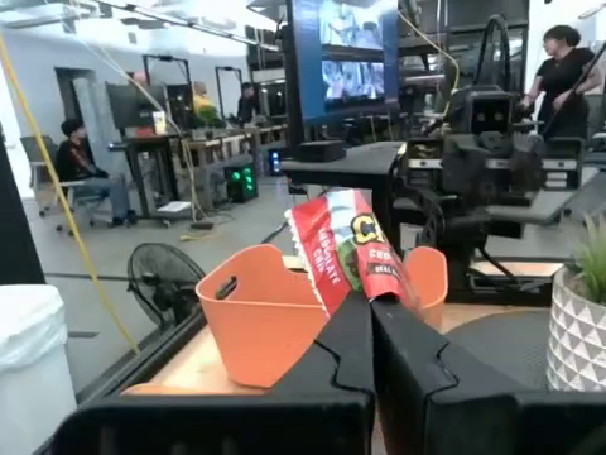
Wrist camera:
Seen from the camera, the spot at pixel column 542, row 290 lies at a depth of 0.58 meters.
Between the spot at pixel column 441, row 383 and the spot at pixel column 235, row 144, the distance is 5.29 meters.
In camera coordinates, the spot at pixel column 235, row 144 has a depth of 5.18 meters.
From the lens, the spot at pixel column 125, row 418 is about 0.04 meters away.
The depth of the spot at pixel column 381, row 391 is 0.09 meters.
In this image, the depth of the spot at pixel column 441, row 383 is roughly 0.06 meters.
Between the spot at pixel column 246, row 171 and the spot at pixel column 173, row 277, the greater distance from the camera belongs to the spot at pixel column 246, row 171.
